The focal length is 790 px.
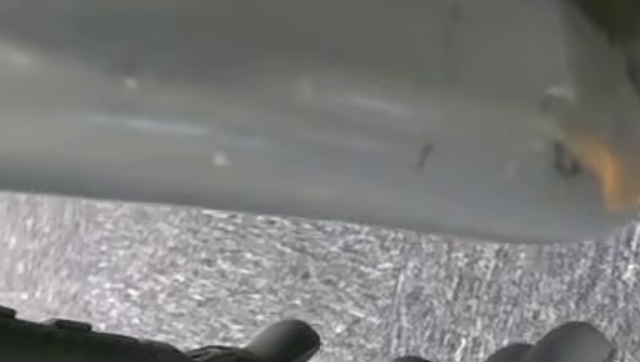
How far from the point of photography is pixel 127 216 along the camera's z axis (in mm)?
958

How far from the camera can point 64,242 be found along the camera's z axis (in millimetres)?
1039

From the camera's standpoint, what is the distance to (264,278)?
2.619ft

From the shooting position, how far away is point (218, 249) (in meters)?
0.847

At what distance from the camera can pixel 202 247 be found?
865 millimetres

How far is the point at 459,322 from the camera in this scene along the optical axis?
64.5cm

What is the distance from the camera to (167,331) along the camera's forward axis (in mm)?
888

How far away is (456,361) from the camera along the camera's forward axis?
2.108ft
